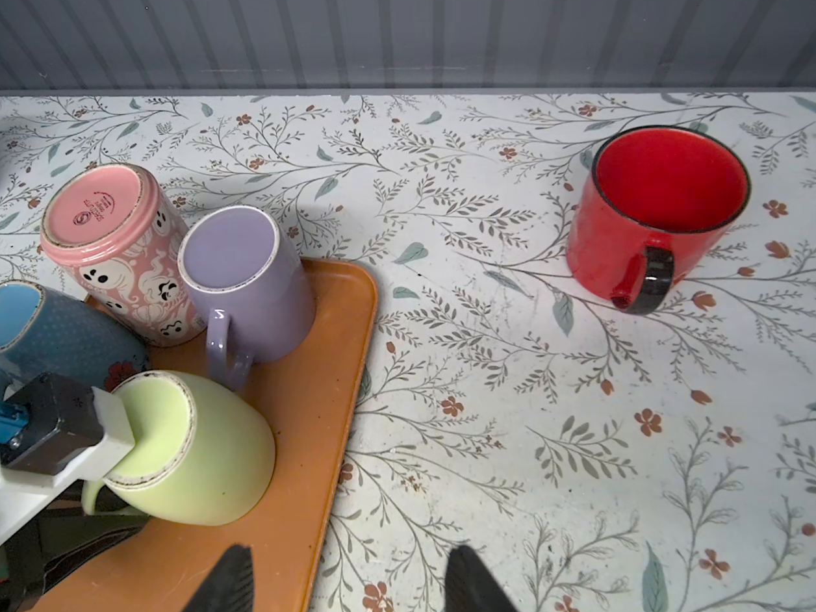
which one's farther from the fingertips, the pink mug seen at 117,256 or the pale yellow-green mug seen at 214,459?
the pink mug

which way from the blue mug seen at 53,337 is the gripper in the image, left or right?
right

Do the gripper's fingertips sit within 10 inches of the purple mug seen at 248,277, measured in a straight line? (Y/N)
Y

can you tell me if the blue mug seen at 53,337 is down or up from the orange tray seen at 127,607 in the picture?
up

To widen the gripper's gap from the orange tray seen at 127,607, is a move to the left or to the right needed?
right

